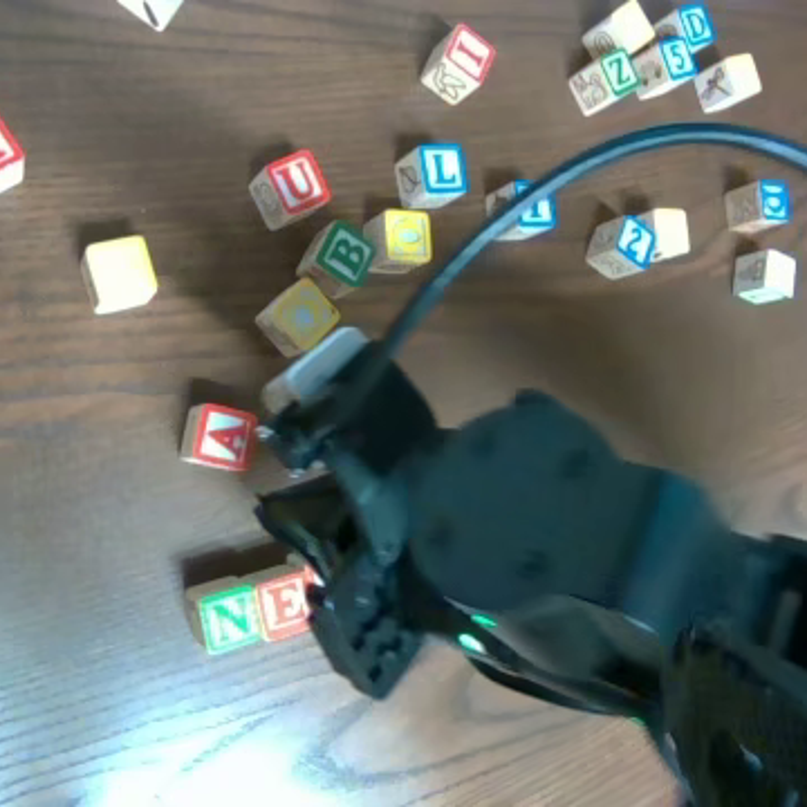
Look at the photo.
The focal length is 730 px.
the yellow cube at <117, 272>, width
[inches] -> Somewhere near 1.3 inches.
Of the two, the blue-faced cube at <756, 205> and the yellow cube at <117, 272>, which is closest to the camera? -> That would be the yellow cube.
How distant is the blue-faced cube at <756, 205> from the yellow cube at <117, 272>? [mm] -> Best guess: 484 millimeters.
